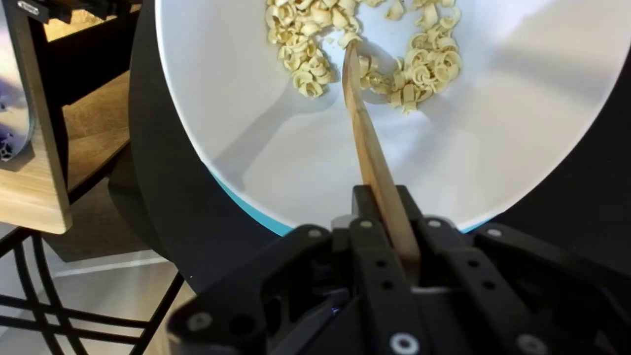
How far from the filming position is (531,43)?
0.244 m

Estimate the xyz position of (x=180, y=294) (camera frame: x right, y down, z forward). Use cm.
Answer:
(-50.9, 42.9, 133.5)

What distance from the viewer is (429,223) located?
13.0 cm

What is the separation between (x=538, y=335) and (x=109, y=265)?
2065mm

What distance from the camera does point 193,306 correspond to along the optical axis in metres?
0.087

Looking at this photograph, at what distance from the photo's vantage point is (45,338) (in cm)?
83.4

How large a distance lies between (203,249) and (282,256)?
50.7 centimetres

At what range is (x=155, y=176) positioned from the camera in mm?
503

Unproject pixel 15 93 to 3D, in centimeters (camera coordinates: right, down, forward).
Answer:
(-35.8, -10.1, 42.8)

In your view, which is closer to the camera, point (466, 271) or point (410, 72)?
point (466, 271)

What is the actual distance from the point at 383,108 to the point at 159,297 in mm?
1527

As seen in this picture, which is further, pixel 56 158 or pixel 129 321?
pixel 129 321

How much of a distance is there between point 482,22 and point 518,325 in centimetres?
25.8

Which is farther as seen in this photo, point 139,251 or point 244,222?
point 139,251

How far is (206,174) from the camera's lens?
19.34 inches

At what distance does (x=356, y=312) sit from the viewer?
0.290 ft

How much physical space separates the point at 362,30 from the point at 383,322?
0.886 feet

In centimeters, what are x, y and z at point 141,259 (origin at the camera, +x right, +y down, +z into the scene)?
(-85.0, 38.9, 174.5)

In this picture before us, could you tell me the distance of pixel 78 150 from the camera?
4.845 feet

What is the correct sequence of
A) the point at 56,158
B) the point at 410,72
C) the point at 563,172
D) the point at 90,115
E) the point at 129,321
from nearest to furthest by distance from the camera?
the point at 410,72, the point at 563,172, the point at 56,158, the point at 129,321, the point at 90,115

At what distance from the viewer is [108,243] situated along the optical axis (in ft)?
5.863

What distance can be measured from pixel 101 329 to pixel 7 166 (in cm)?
68.8

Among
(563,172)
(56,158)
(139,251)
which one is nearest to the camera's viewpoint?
(563,172)
